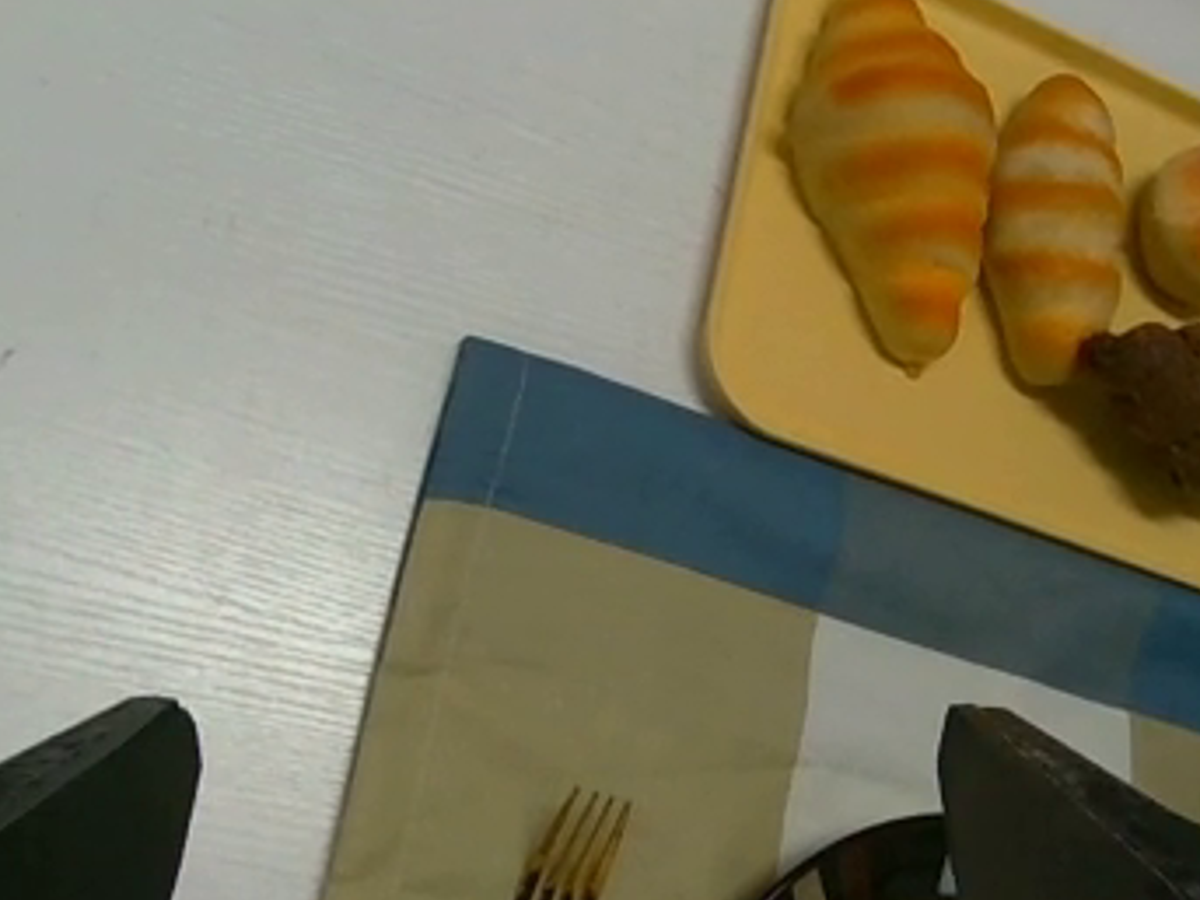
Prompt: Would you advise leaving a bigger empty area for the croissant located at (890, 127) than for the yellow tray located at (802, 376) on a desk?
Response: no

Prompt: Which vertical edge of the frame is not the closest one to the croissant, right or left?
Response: left

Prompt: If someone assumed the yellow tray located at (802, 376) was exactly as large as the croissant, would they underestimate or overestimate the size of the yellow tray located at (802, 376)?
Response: underestimate

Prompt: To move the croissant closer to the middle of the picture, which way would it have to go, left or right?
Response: left

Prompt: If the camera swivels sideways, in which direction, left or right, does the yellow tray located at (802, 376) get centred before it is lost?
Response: right

